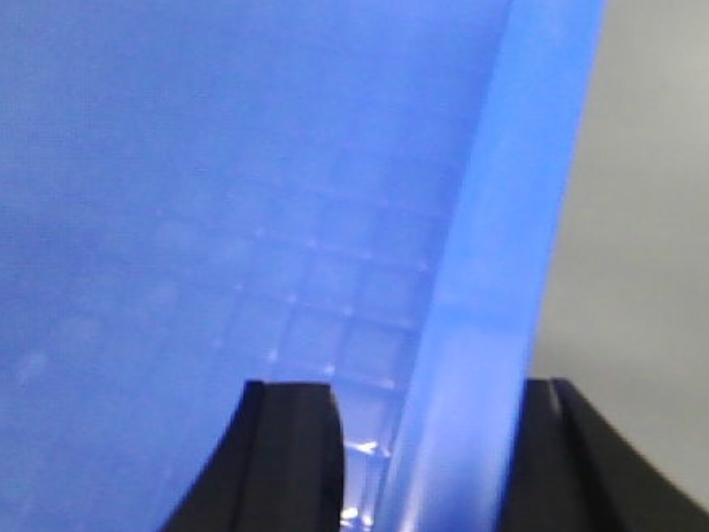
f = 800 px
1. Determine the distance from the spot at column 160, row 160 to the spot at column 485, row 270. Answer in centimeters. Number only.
20.2
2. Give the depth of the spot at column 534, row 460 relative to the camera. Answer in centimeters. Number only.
10.0
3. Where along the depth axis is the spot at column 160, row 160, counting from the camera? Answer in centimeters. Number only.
29.2
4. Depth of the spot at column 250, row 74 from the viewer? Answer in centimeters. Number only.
30.7
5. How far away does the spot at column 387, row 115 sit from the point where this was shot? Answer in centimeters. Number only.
30.2
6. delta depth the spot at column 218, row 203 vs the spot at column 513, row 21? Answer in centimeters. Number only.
14.8
